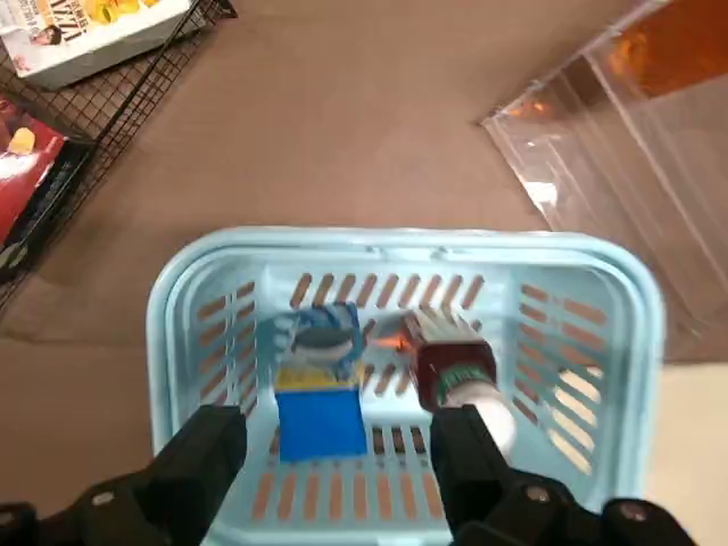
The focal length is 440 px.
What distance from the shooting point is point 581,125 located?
430mm

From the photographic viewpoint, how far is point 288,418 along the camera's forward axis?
264 mm

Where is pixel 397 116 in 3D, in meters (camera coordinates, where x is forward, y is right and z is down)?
(0.423, 0.029, -0.155)

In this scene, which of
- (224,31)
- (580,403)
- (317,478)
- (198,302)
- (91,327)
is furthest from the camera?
(91,327)

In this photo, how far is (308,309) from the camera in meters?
0.440

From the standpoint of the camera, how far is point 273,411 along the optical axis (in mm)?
449

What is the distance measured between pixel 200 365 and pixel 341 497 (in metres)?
0.151

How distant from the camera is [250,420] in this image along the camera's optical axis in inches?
16.19

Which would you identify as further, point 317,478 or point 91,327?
point 91,327

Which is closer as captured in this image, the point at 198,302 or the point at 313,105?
the point at 198,302

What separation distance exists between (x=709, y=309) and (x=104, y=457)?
0.662 meters

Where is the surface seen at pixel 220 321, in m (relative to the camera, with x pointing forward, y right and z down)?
(0.336, -0.113, 0.033)

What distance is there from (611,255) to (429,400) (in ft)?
0.513

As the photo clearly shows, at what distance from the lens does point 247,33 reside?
407 millimetres

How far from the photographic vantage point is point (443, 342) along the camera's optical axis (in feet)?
1.075

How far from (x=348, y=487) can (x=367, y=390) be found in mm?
120

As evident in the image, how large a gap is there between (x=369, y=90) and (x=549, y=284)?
0.245 m

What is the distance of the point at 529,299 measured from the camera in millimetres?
414

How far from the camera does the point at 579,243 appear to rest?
26.6 cm

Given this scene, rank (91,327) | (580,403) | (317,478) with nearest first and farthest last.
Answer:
1. (580,403)
2. (317,478)
3. (91,327)

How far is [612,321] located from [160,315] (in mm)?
292

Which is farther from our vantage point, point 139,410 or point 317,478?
point 139,410

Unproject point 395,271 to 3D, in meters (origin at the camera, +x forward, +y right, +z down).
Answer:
(0.443, 0.028, -0.006)
